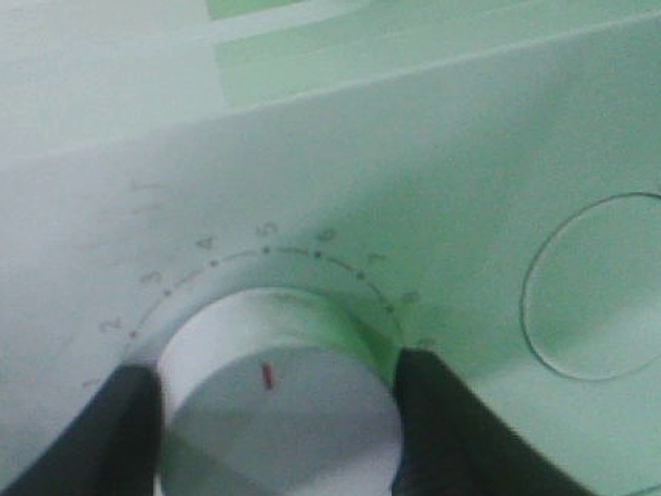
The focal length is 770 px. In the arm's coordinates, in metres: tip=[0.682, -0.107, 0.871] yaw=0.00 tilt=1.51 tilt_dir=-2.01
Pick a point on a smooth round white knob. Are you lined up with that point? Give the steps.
Smooth round white knob: pixel (273, 456)
Where the gripper would land if lowered straight down: (260, 419)
Error right in the picture ≈ 0.004 m
Error up in the picture ≈ 0.010 m (measured in the arm's xy plane; from this camera angle, the point appears below the landing spot)
Picture right, in the arm's axes = (cos(yaw), sin(yaw)) = (cos(0.00), sin(0.00)) = (1.000, 0.000)
Picture up, in the arm's axes = (-sin(yaw), cos(yaw)) = (0.000, 1.000)
Move = error right · picture right + error up · picture up = 0.004 · (1.000, 0.000) + 0.010 · (0.000, 1.000) = (0.004, 0.010) m
Goal = tip + move = (0.682, -0.107) + (0.004, 0.010) = (0.686, -0.097) m
Distance to move = √(0.004² + 0.010²) = 0.011 m
Lined up (within 0.02 m)? 0.011 < 0.02, so yes
